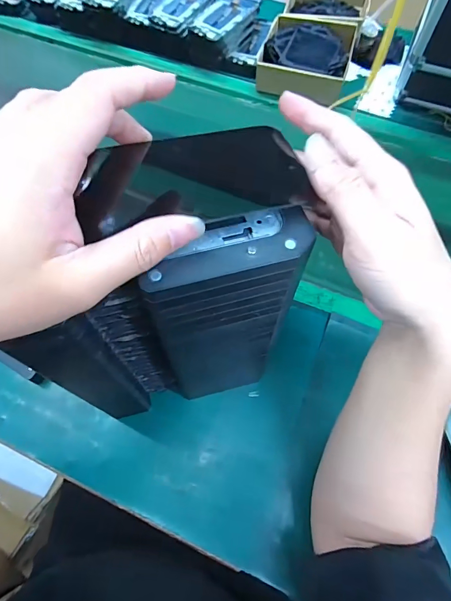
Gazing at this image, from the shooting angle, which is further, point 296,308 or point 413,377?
point 296,308

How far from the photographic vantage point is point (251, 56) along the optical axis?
27.83 inches

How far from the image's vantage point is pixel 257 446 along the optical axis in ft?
1.34

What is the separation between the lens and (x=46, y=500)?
0.64 meters

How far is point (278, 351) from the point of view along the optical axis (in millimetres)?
455

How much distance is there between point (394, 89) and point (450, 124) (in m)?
0.13

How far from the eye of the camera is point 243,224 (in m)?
0.21

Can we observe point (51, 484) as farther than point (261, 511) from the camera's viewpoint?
Yes

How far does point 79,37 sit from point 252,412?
0.92 metres

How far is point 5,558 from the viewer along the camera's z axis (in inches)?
23.82

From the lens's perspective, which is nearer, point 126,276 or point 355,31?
point 126,276

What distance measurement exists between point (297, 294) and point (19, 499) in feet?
2.00

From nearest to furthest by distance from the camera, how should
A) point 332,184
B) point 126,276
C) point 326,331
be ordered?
1. point 126,276
2. point 332,184
3. point 326,331

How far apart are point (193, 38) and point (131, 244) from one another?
0.75 m

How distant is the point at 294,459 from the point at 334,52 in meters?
0.73

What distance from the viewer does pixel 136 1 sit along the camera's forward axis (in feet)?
2.48

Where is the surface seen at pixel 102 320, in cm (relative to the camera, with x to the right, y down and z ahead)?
(-8.4, 1.4, 24.3)

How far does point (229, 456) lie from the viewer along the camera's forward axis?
410mm

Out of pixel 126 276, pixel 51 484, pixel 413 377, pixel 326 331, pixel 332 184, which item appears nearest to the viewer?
pixel 126 276

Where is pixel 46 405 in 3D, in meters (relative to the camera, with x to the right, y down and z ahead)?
(-0.217, 0.126, 0.428)

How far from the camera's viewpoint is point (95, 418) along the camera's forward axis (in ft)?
1.37

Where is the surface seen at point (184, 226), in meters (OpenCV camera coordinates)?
(-0.020, -0.036, 0.170)

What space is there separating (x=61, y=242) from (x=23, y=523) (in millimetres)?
699
